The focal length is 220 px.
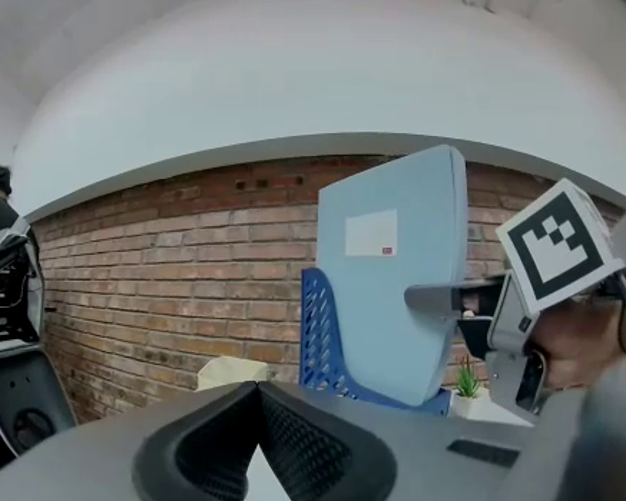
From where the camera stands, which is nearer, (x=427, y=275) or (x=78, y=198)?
(x=427, y=275)

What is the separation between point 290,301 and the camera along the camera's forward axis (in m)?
0.594

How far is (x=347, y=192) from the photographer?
359 millimetres

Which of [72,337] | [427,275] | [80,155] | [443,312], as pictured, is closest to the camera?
[443,312]

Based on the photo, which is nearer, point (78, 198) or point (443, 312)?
point (443, 312)

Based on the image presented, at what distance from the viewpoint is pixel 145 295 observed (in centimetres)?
59.7

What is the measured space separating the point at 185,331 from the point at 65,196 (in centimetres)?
88.5

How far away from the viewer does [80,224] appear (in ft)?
2.237

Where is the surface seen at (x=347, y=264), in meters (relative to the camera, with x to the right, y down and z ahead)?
(0.053, 0.021, 0.341)

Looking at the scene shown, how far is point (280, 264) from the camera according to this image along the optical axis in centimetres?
62.0

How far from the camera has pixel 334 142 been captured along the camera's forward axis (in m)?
0.604

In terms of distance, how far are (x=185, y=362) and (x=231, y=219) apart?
49.2 centimetres

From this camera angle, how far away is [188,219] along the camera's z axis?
662mm

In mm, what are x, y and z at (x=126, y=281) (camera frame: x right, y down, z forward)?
(-687, 102, 610)

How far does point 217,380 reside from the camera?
0.366 m

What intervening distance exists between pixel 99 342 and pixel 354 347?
37.81 inches

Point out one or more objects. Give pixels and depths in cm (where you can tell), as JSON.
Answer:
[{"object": "folder", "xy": [393, 274], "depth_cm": 27.5}, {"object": "file holder", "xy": [318, 332]}]

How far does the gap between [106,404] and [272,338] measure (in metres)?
0.791
